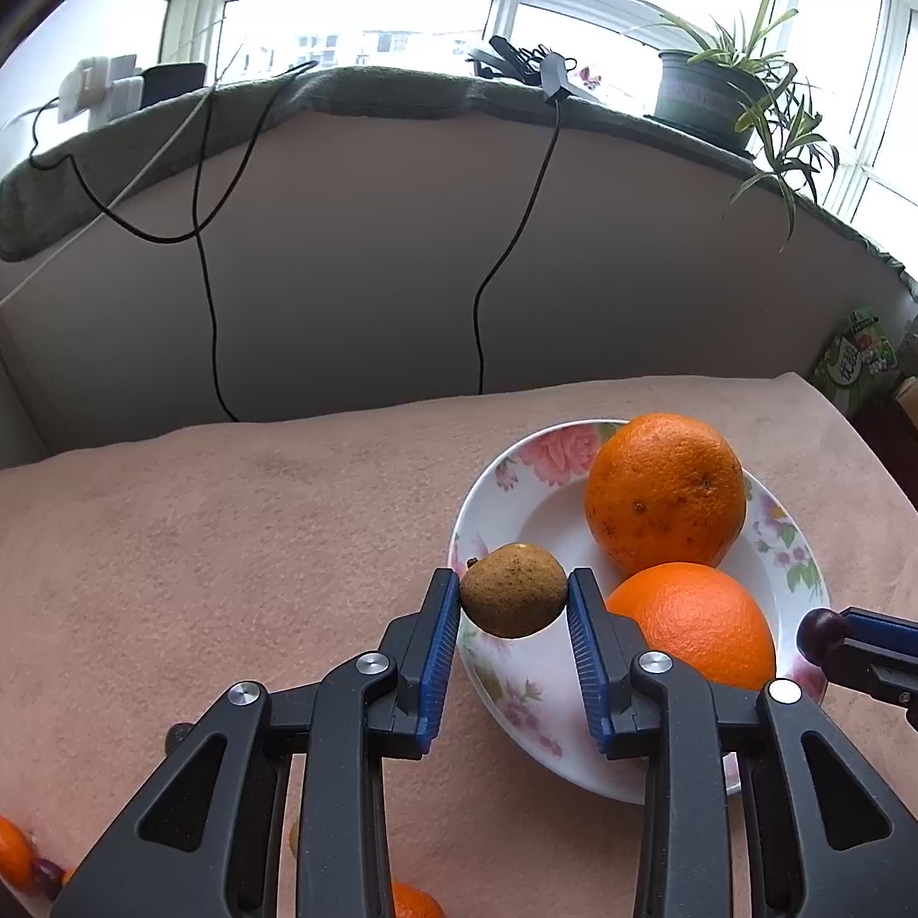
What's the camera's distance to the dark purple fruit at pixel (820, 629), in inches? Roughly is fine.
Approx. 5 inches.
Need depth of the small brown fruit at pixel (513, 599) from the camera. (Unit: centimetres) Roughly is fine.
Approx. 11 centimetres.
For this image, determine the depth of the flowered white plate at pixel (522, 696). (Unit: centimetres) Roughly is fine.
Approx. 13 centimetres.
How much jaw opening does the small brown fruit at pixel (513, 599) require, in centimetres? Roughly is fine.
Approx. 3 centimetres.
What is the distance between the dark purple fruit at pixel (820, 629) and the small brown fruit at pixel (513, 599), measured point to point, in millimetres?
Approx. 122 millimetres.
